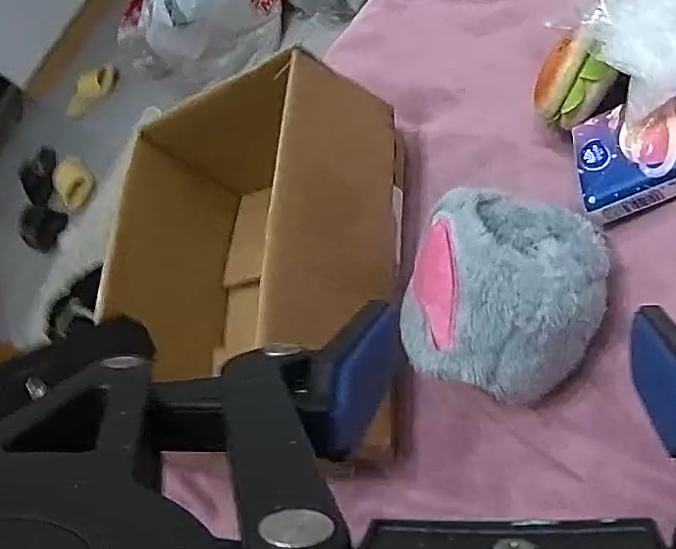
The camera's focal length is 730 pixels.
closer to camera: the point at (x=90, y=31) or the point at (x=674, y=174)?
the point at (x=674, y=174)
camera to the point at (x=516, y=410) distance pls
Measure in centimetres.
30.3 cm
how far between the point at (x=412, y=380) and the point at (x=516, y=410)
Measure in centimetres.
6.1 cm
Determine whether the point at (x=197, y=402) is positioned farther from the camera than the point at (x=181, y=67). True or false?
false
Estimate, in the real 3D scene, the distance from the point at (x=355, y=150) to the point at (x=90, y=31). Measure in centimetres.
220.8 cm
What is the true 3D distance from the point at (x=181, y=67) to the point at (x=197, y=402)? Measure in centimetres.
138.6 cm
